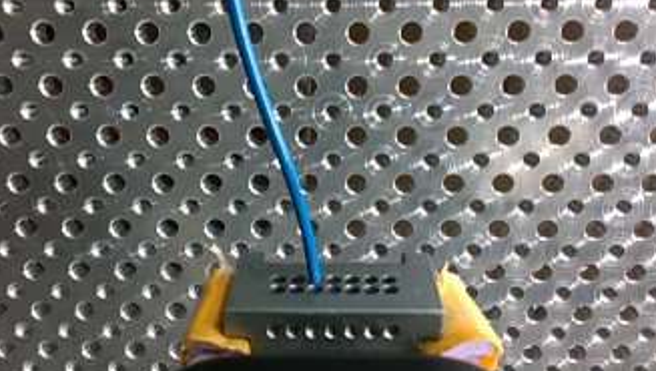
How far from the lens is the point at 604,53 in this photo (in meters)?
0.23

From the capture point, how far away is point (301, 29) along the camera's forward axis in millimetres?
236

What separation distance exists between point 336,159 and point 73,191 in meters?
0.11

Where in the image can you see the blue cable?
[269, 119]

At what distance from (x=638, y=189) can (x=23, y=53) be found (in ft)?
0.83

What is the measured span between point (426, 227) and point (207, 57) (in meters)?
0.11

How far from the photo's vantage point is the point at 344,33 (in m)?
0.23

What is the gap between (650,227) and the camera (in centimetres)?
25.6

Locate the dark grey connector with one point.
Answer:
(334, 299)

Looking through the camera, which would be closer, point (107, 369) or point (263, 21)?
point (263, 21)

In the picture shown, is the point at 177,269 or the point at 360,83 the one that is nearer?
the point at 360,83

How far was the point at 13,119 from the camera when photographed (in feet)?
0.80

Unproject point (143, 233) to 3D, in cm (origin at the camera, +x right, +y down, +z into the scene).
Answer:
(-7.9, 2.1, 25.8)

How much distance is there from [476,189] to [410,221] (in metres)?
0.03

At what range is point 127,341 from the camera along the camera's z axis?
274 millimetres

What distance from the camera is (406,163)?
0.812ft

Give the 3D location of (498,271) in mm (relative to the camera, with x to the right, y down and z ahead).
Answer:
(75, 38, 265)

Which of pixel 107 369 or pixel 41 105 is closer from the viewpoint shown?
pixel 41 105

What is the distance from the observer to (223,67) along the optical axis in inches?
9.32
